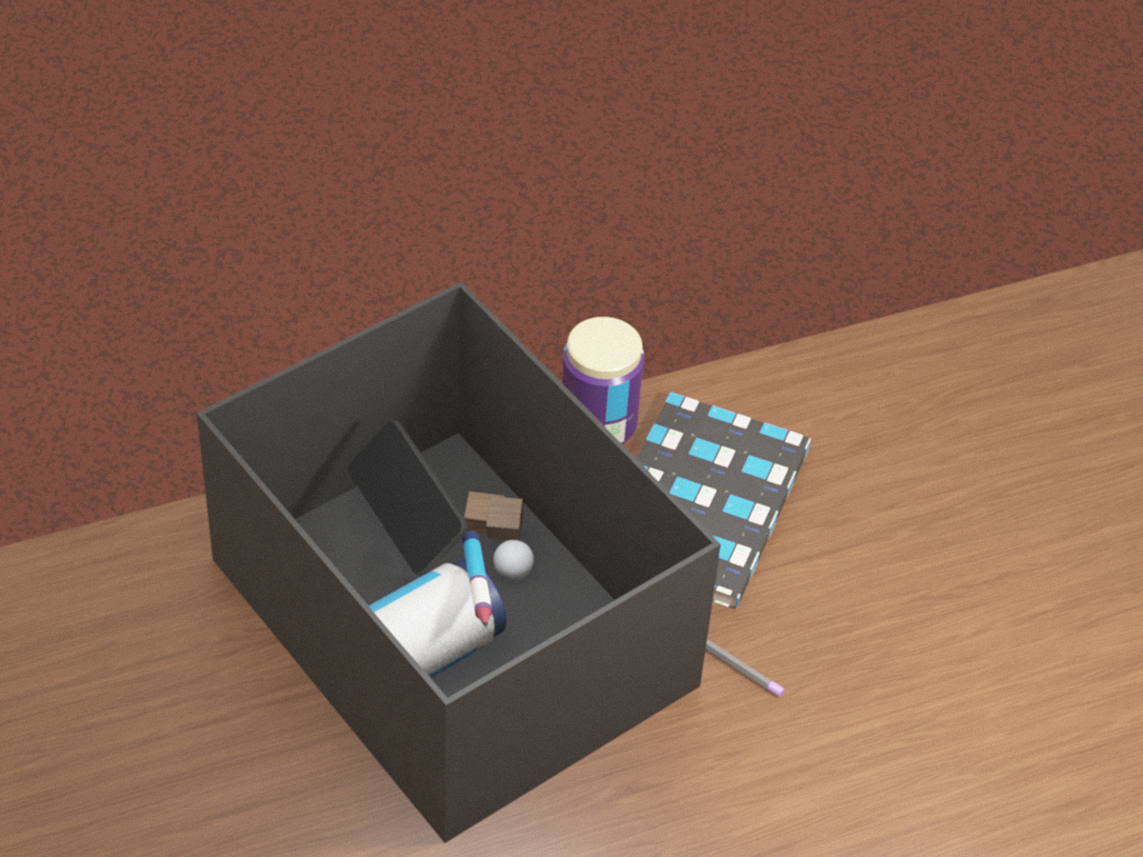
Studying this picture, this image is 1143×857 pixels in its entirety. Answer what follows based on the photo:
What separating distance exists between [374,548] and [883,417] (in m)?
0.565

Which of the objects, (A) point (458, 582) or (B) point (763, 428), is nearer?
(A) point (458, 582)

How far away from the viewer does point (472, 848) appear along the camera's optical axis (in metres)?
2.182

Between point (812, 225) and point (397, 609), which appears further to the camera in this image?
point (812, 225)

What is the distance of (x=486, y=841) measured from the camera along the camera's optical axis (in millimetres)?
2188

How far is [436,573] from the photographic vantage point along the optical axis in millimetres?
2281

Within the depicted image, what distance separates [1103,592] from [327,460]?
31.01 inches

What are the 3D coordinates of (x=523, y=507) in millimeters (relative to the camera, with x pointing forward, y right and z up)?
(2445, -49, -80)

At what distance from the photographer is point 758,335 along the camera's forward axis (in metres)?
3.483

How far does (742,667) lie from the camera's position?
2.318 metres

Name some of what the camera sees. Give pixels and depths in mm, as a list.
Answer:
- jar (606, 372): 2414 mm
- marker (477, 577): 2246 mm

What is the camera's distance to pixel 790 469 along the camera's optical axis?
247.2 cm

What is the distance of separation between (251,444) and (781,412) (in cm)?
58.7

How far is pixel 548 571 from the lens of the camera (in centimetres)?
239.2

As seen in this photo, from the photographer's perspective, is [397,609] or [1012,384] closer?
[397,609]

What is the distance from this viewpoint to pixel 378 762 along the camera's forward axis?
88.10 inches

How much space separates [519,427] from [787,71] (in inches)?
65.08

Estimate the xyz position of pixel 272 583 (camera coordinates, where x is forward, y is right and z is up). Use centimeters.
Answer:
(226.0, -28.1, -14.6)
